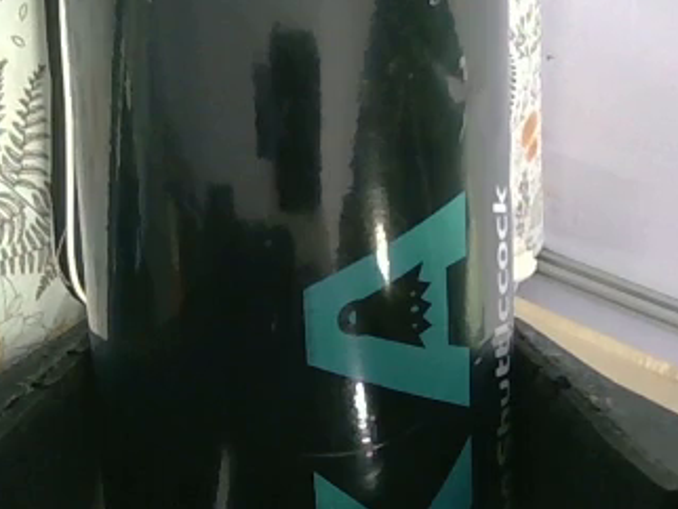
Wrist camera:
Can you tell how far the spot at pixel x=135, y=158 is from the camera? Reply in plain English. Answer: The distance from the camera to the spot at pixel x=135, y=158 is 4.0 in.
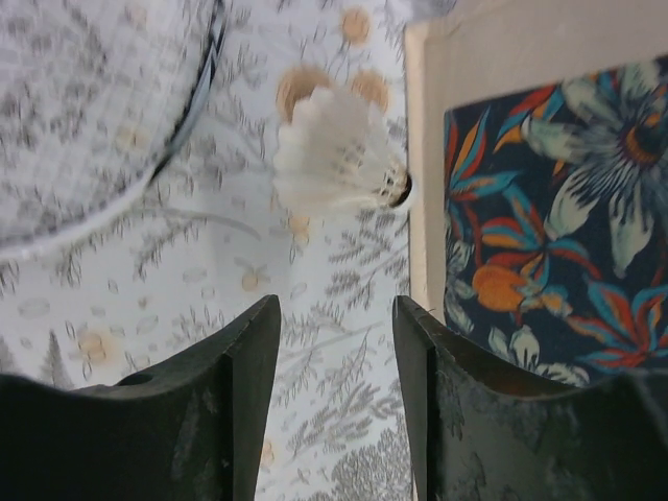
Can you tell how far the spot at pixel x=505, y=208 is from the camera? Reply in plain English. Answer: The distance from the camera to the spot at pixel x=505, y=208 is 8.4 in.
